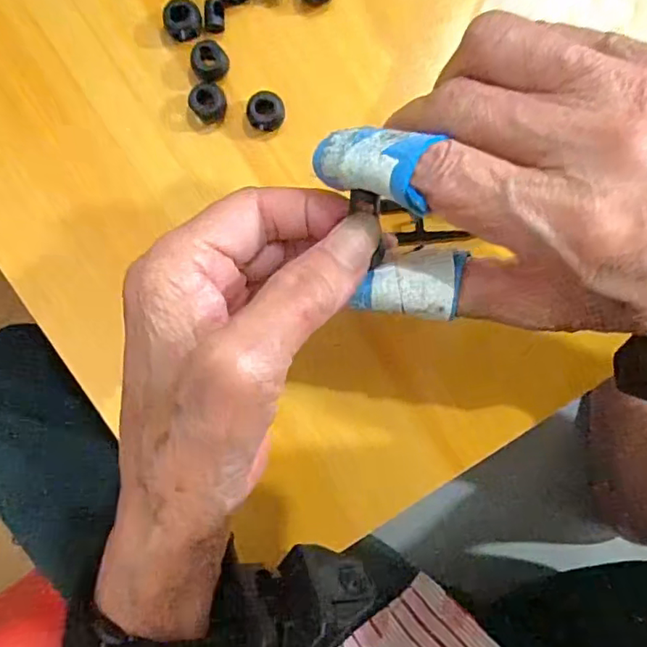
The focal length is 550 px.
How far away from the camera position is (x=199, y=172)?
0.27 meters

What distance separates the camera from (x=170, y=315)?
0.516 ft

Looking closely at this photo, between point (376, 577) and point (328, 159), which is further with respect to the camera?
point (376, 577)

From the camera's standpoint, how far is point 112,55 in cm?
26.4

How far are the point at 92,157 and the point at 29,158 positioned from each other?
0.03 meters

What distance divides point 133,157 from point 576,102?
20.5 cm

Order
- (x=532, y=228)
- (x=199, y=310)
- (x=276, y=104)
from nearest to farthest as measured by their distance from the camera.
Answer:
(x=532, y=228) < (x=199, y=310) < (x=276, y=104)

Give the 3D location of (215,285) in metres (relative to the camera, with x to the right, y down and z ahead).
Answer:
(-0.033, -0.012, 0.170)

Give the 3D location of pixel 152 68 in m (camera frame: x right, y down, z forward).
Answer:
(-0.083, -0.124, 0.266)

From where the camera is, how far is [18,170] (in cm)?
26.9

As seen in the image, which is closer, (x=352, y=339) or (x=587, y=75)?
(x=587, y=75)

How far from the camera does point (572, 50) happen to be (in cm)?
14.2

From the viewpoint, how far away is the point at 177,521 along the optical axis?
0.510 ft

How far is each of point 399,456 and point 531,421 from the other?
0.07 metres

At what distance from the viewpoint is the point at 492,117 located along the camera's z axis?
14.7 centimetres

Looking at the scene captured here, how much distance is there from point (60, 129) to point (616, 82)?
244 millimetres

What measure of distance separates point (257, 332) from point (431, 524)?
0.30 m

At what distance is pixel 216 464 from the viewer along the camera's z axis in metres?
0.15

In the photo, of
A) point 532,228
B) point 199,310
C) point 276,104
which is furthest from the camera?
point 276,104

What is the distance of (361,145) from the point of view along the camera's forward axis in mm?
160

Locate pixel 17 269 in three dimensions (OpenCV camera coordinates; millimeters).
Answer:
(-150, -26, 269)

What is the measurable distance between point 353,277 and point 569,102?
7.5cm

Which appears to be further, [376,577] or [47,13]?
[376,577]
